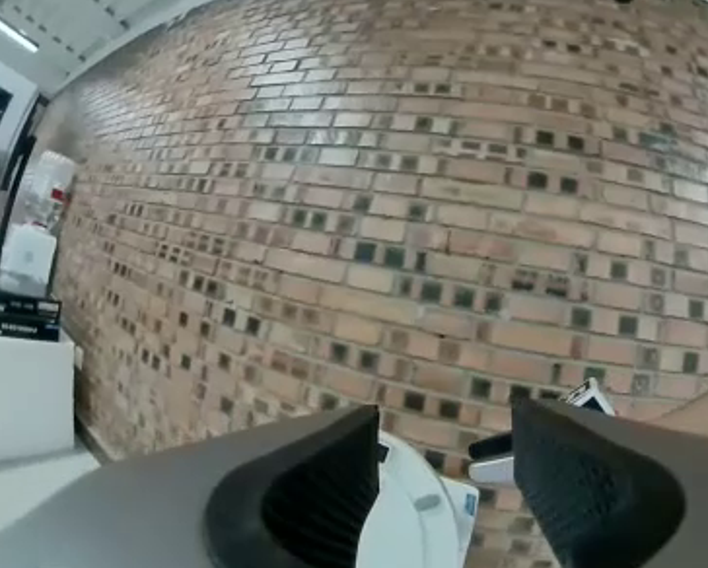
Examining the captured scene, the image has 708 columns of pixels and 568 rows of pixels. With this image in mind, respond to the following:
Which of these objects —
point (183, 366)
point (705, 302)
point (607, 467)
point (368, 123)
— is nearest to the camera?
point (607, 467)

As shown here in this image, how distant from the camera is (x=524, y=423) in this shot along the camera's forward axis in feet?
0.27

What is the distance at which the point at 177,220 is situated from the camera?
1015 mm

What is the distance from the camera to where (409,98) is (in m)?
0.72

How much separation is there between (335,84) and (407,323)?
2.495 ft

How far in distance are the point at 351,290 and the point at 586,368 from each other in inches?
21.92

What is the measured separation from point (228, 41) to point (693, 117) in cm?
185.2

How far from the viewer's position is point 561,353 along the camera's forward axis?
50.1 centimetres

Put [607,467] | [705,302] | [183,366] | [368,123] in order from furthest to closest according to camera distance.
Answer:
[183,366] → [368,123] → [705,302] → [607,467]

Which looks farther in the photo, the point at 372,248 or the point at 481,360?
the point at 372,248

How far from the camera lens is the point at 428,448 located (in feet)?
1.95

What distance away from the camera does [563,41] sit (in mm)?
554

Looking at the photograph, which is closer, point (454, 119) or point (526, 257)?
point (526, 257)

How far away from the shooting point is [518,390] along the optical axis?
531mm

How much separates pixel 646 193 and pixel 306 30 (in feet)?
4.25

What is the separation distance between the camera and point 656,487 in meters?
0.03

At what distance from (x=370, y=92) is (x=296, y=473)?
36.71 inches

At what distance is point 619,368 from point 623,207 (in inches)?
14.73

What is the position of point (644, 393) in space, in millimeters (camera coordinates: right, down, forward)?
(591, 260, 410)

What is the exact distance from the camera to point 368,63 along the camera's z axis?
2.623 feet

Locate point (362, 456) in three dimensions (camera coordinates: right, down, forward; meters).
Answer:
(0.000, 0.055, 0.089)

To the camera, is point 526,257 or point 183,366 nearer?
point 526,257

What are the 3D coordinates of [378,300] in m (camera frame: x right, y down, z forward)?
(0.054, 0.038, 0.679)
